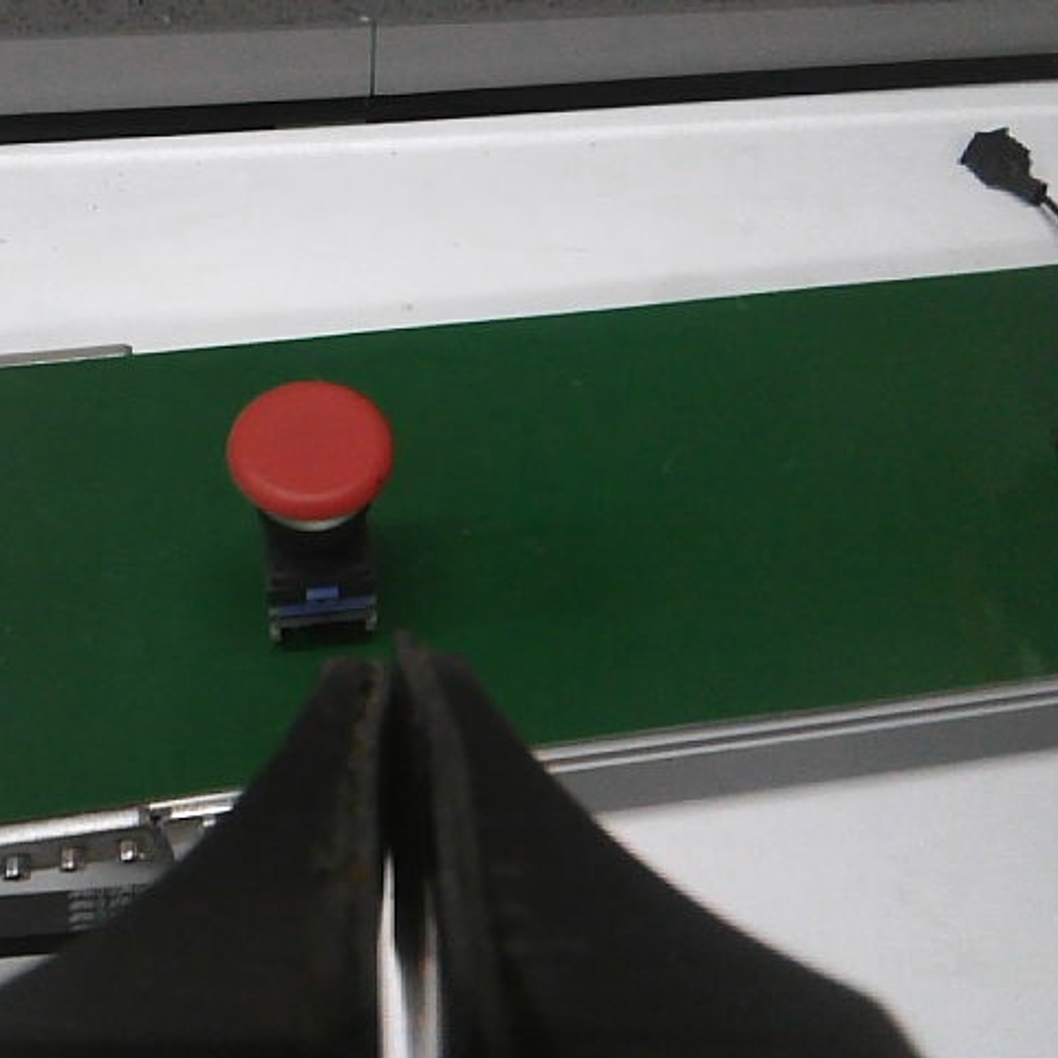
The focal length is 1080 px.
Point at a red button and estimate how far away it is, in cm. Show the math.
Location: (311, 441)
Opposite edges: (228, 450), (391, 450)
Size in the image = 391 − 228 = 163 px
True size ≈ 3.8 cm
Distance from the camera = focal length × true size ÷ size in the image = 1080 × 3.8 ÷ 163 = 25.2 cm
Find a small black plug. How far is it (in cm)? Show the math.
Location: (992, 155)
Opposite edges: (974, 136), (1041, 203)
Size in the image = √((1041 − 974)² + (203 − 136)²) = 95 px
True size ≈ 4.4 cm
Distance from the camera = focal length × true size ÷ size in the image = 1080 × 4.4 ÷ 95 = 50.0 cm
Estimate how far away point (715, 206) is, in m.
0.501
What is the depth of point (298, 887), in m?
0.072
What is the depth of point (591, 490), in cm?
33.3
